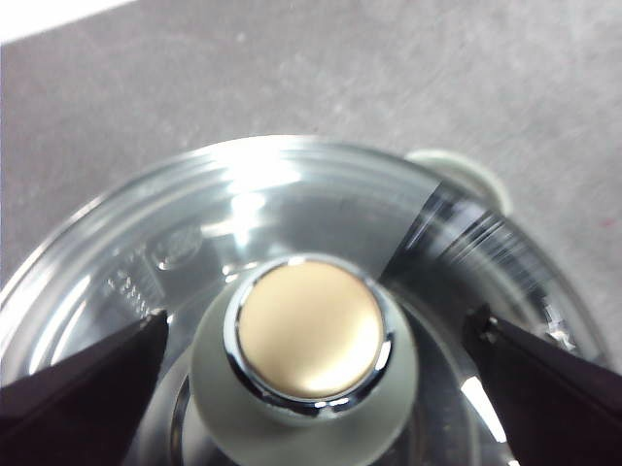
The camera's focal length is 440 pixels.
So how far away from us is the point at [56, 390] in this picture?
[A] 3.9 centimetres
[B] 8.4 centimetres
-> B
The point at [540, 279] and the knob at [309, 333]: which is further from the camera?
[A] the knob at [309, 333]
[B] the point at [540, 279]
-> B
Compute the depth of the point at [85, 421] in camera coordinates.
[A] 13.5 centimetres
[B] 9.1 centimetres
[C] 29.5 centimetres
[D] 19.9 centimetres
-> B
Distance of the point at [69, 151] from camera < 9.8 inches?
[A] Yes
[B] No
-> B
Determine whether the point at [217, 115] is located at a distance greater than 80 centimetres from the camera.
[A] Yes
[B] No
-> B
